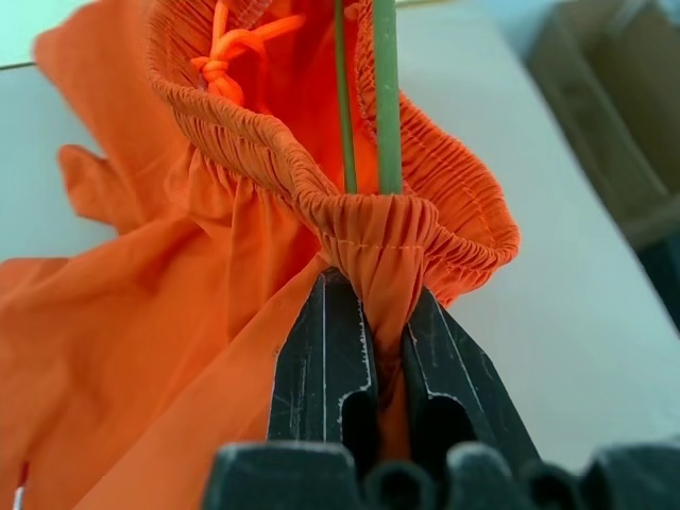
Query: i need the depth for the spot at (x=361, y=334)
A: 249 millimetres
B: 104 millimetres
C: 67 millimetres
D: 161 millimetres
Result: C
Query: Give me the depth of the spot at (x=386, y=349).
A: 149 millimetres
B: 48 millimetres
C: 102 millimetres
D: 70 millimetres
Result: D
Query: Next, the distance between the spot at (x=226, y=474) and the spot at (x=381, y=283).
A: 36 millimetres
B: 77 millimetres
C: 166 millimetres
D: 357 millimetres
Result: A
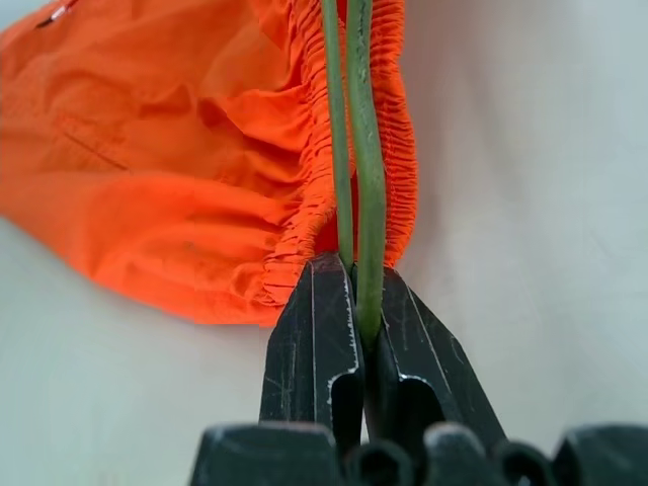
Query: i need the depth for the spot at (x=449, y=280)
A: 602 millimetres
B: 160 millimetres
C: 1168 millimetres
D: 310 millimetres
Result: B
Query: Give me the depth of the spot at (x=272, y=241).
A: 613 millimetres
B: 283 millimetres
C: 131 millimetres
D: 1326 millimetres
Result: C
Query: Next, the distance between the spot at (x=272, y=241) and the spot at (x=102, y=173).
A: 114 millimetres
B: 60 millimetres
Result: A
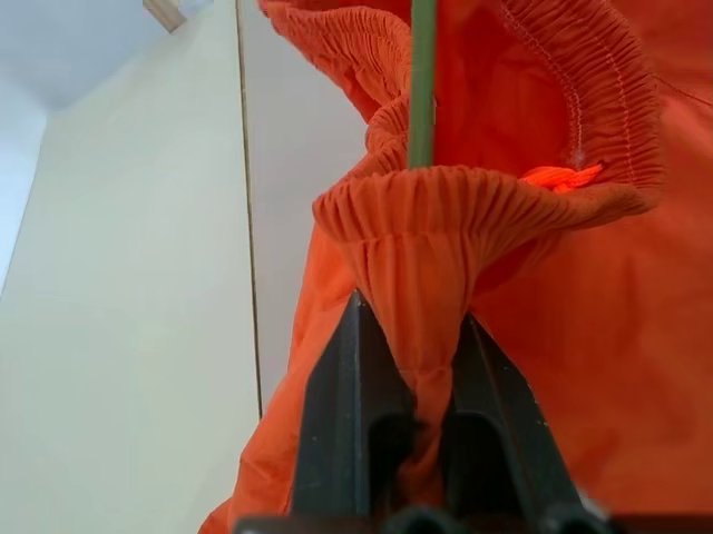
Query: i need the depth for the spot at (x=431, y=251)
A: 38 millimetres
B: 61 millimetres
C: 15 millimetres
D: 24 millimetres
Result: B
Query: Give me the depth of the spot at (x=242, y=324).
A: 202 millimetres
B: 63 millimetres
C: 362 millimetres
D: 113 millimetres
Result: C
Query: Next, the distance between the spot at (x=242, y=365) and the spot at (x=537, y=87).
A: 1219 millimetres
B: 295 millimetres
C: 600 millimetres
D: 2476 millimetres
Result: B
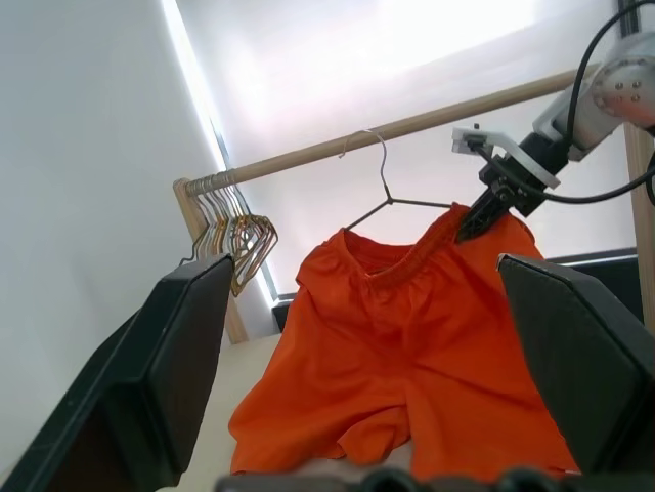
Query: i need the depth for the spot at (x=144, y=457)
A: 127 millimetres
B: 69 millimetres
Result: B
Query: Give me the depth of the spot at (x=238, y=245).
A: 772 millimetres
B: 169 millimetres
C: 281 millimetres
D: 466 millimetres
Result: A
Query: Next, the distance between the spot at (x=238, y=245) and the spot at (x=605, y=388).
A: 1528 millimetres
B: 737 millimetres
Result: B
